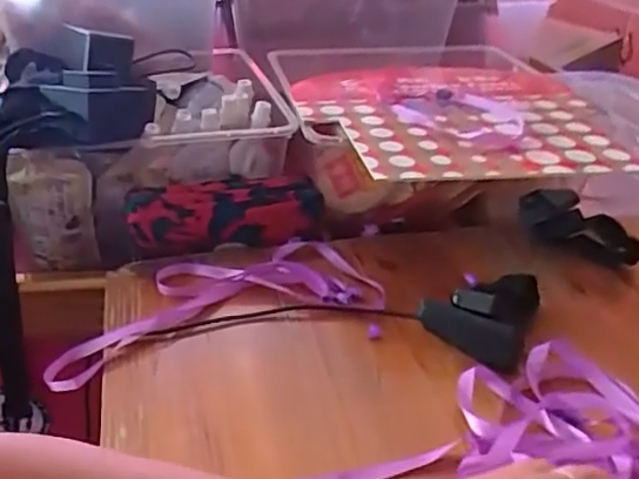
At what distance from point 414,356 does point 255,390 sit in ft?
0.403

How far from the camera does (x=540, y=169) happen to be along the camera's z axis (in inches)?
22.43

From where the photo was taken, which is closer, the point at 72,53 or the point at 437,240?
the point at 437,240

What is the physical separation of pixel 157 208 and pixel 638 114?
0.972 meters

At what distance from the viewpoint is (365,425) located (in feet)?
1.720

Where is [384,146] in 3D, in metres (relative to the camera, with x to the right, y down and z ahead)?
(0.054, -0.080, 0.587)

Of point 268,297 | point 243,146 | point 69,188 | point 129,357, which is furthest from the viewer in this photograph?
point 243,146

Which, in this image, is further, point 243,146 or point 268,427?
point 243,146

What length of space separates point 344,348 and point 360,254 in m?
0.130

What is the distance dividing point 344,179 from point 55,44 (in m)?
0.372

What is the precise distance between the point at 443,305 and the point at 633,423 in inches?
5.23

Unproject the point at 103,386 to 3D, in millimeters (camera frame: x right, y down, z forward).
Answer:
(-159, 109, 483)

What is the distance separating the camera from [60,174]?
1.934 feet

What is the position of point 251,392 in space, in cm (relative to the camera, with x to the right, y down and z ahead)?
(-5.3, 11.8, 52.3)

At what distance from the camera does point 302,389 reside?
0.529 metres

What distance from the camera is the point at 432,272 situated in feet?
1.975

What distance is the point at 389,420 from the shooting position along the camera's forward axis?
20.48 inches

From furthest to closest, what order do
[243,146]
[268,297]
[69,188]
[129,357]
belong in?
[243,146] > [69,188] > [268,297] > [129,357]

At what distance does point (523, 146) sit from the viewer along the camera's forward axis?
605mm

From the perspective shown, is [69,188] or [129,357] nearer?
[129,357]

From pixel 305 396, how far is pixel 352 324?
0.066m

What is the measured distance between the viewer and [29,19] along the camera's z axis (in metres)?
0.772

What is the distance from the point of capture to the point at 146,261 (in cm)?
60.1
